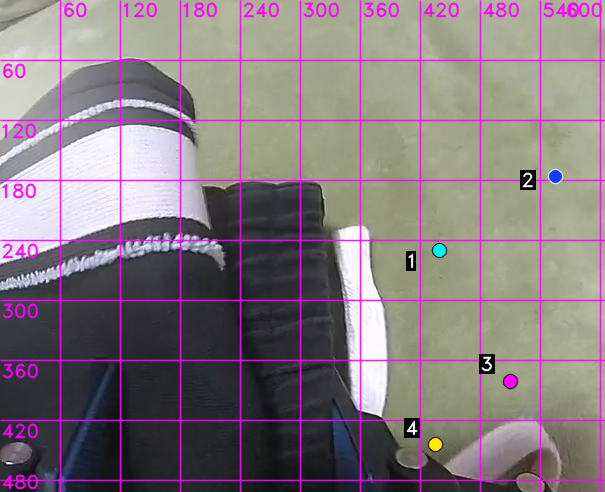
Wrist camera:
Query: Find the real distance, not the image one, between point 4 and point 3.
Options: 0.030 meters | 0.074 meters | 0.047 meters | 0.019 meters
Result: 0.030 meters
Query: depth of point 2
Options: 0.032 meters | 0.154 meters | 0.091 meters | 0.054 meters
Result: 0.154 meters
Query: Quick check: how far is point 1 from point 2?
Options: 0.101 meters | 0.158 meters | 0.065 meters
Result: 0.065 meters
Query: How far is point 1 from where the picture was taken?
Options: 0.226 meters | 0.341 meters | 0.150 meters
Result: 0.150 meters
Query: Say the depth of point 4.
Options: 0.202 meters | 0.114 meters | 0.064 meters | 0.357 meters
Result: 0.114 meters
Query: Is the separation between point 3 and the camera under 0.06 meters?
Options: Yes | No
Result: No
